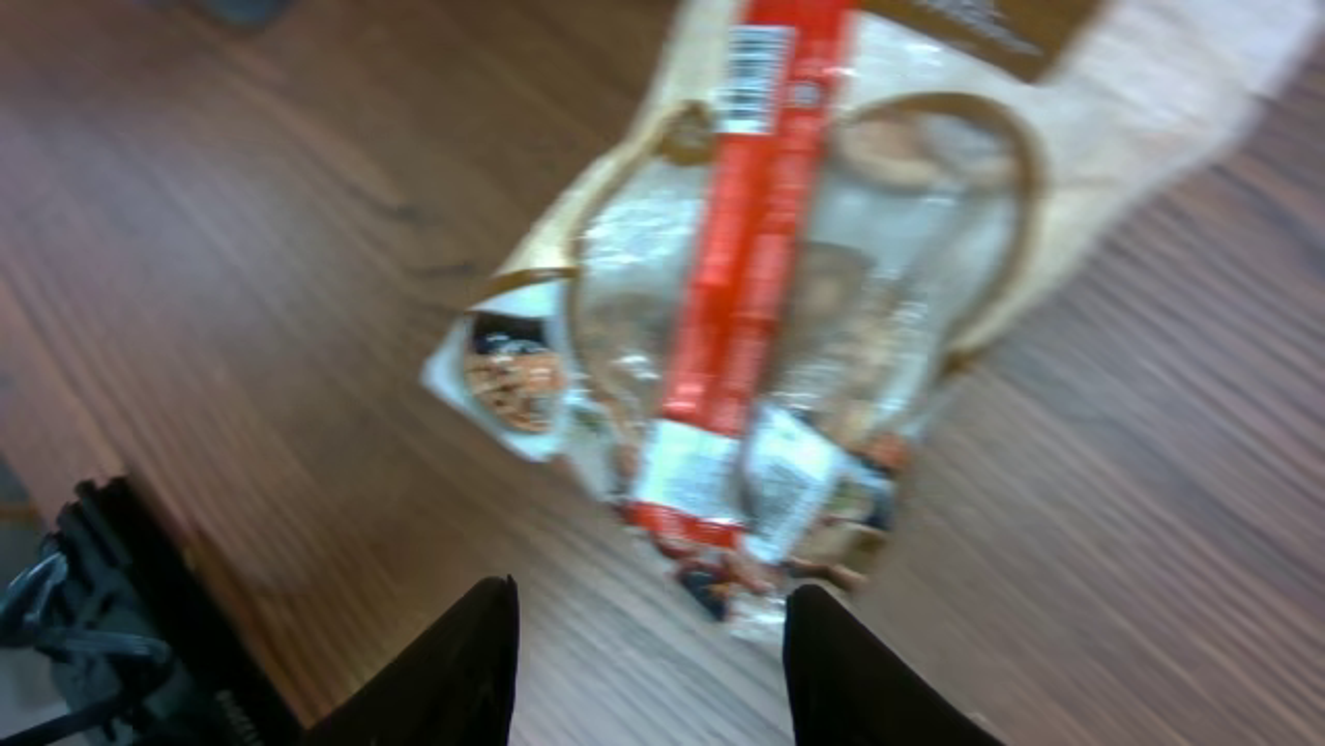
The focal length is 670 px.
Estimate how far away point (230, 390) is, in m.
0.307
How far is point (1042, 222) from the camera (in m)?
0.177
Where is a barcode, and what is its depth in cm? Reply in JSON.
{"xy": [760, 42], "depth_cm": 19.0}
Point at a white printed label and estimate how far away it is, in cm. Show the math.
Position in the image: (793, 458)
Endpoints: (746, 468), (815, 514)
Apparent size = sqrt((815 - 746)^2 + (514 - 468)^2) = 83 px
Actual size: about 2.3 cm
Depth = focal length * actual size / apparent size = 670 * 2.3 / 83 = 18.6 cm
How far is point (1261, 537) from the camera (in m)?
0.173
